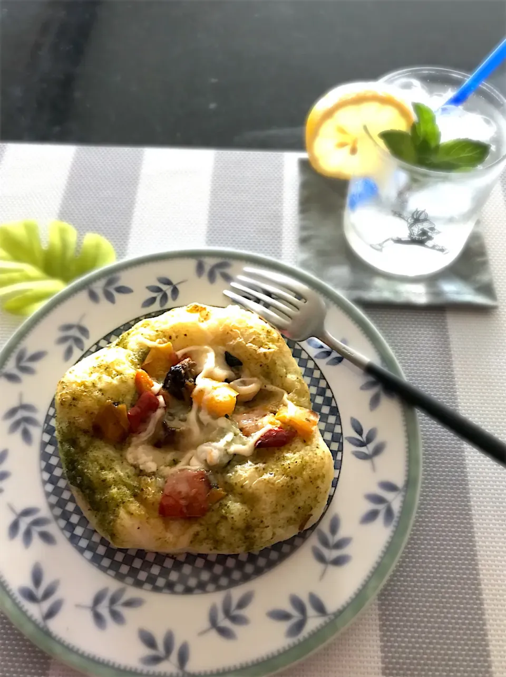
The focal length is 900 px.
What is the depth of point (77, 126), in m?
0.55
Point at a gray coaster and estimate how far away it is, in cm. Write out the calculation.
Location: (369, 280)
Endpoints: (299, 220), (492, 306)
Size in pixels = sqrt((492 - 299)^2 + (306 - 220)^2) = 211 px
Actual size ≈ 11.0 cm
Depth = focal length * actual size / size in pixels = 900 * 11.0 / 211 = 46.9 cm
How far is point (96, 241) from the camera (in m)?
0.47
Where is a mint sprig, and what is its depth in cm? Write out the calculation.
Location: (431, 145)
Endpoints: (380, 133), (484, 160)
Size in pixels = sqrt((484 - 380)^2 + (160 - 133)^2) = 107 px
Actual size ≈ 5.1 cm
Depth = focal length * actual size / size in pixels = 900 * 5.1 / 107 = 42.9 cm
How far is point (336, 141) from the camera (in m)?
0.47
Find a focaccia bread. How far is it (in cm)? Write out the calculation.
Location: (194, 436)
Endpoints: (56, 401), (332, 470)
Size in pixels = sqrt((332 - 56)^2 + (470 - 401)^2) = 284 px
Actual size ≈ 12.0 cm
Depth = focal length * actual size / size in pixels = 900 * 12.0 / 284 = 38.0 cm
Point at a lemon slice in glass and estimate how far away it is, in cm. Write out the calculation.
Location: (353, 129)
Endpoints: (311, 164), (392, 95)
Size in pixels = sqrt((392 - 311)^2 + (164 - 95)^2) = 106 px
Actual size ≈ 5.4 cm
Depth = focal length * actual size / size in pixels = 900 * 5.4 / 106 = 45.8 cm
